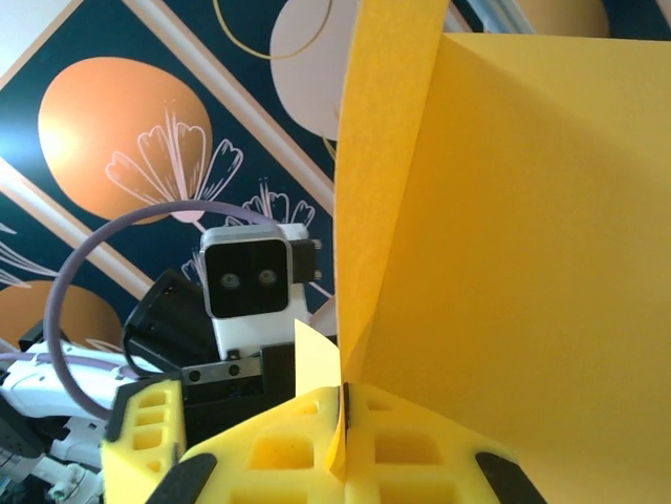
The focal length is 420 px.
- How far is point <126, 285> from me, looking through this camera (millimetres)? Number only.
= 709
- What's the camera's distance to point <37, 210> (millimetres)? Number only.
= 641
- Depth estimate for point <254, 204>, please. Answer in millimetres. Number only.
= 715
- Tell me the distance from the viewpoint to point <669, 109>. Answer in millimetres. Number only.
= 146
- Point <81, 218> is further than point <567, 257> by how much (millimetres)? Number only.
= 509
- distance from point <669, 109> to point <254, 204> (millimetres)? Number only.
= 626
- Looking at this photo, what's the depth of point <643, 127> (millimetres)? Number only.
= 147
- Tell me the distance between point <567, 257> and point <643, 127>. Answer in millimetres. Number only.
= 54
